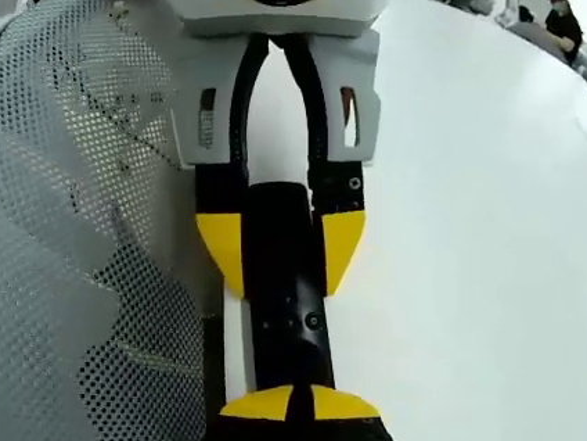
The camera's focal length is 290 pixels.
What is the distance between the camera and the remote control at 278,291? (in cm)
That's 13.5cm.

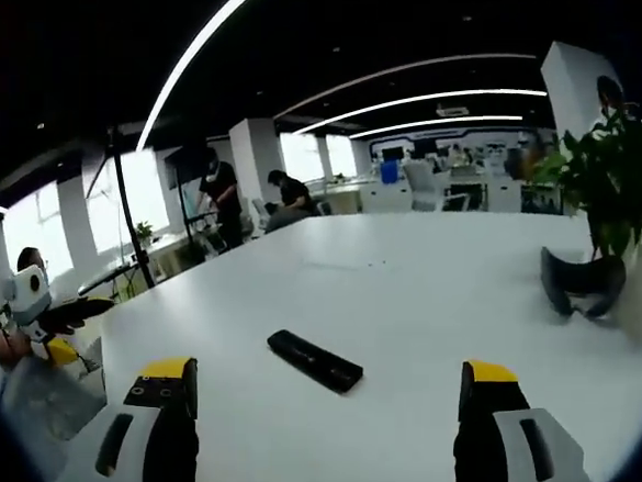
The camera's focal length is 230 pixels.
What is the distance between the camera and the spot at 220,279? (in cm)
That's 63.3cm.

